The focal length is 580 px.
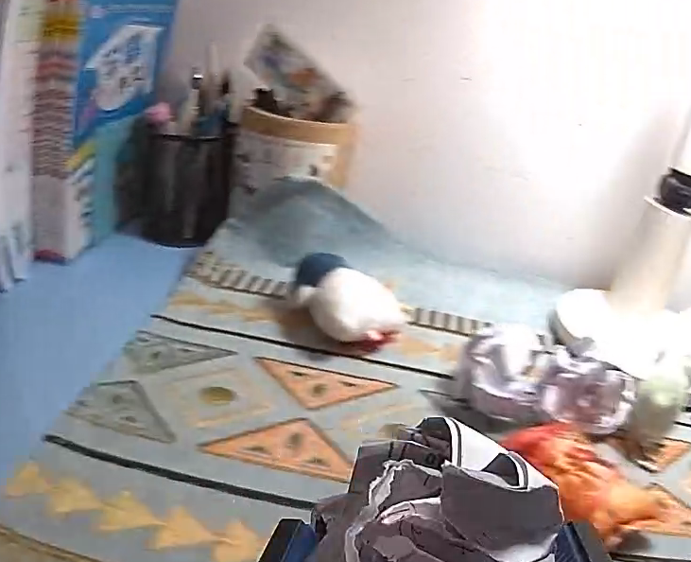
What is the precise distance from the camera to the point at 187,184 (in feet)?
1.488

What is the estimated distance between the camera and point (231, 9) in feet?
1.500

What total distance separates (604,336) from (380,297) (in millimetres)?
171

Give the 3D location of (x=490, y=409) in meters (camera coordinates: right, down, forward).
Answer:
(0.077, 0.068, 0.298)

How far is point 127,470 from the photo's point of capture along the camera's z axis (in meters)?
0.236

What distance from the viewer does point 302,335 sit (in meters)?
0.360

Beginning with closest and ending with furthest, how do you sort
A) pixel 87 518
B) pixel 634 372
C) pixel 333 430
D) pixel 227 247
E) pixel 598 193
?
pixel 87 518
pixel 333 430
pixel 634 372
pixel 227 247
pixel 598 193

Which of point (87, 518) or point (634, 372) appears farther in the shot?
point (634, 372)

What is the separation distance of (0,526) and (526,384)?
0.266m

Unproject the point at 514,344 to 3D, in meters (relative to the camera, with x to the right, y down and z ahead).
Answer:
(0.089, 0.033, 0.297)

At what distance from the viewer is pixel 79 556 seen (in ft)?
0.622

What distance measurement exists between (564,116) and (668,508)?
32.2cm

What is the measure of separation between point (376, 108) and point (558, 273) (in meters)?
0.214

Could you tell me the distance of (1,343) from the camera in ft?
1.012

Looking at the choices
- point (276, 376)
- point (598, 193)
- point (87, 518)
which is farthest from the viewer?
point (598, 193)

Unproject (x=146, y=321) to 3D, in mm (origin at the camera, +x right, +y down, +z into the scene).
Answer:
(-126, 22, 352)

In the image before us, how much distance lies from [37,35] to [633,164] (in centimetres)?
47.0

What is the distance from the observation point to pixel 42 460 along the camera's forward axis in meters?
0.232

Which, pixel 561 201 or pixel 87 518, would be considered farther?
pixel 561 201

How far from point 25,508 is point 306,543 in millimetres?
170

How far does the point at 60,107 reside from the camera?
1.183 ft

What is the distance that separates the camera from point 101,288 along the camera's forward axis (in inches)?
15.16

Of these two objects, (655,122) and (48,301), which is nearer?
(48,301)
